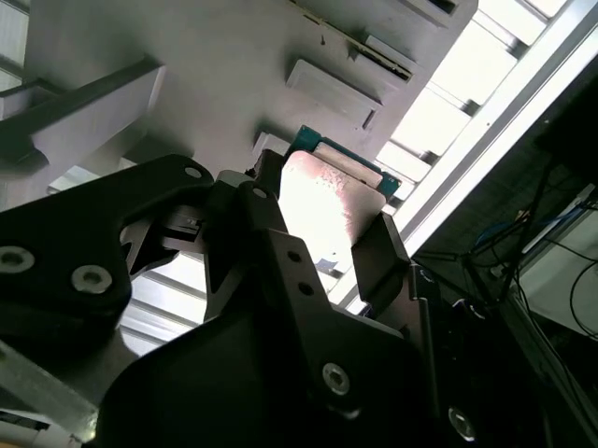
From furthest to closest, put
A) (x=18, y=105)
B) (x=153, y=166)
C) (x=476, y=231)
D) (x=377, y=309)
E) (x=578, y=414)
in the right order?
(x=476, y=231)
(x=578, y=414)
(x=18, y=105)
(x=377, y=309)
(x=153, y=166)

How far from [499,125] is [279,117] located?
14.2 cm

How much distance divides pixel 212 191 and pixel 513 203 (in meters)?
1.329

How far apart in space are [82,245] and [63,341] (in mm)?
18

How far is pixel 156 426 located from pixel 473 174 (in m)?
0.257

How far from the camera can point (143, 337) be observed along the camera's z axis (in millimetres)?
358

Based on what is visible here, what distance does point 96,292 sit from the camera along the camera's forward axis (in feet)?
0.212

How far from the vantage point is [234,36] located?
20.9 centimetres

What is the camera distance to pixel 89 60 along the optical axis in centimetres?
21.7

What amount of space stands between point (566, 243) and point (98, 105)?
4.380 feet

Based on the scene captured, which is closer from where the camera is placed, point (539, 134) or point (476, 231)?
point (539, 134)

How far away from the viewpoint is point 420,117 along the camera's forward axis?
0.237 metres

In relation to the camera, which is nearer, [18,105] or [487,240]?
[18,105]

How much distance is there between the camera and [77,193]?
0.271ft

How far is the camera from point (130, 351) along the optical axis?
0.223 feet

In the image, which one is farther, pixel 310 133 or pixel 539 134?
pixel 539 134

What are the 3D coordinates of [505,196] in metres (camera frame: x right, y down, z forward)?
(0.682, -0.081, 1.203)

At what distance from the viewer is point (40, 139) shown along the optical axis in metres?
0.120

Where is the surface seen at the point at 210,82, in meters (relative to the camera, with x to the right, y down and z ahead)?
(-0.052, -0.084, 0.222)

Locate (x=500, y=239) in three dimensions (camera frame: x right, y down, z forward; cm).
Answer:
(62.8, 5.7, 114.1)

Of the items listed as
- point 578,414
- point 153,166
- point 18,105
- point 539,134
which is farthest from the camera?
point 539,134

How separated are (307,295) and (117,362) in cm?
3.9

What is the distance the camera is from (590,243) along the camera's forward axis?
1124 mm
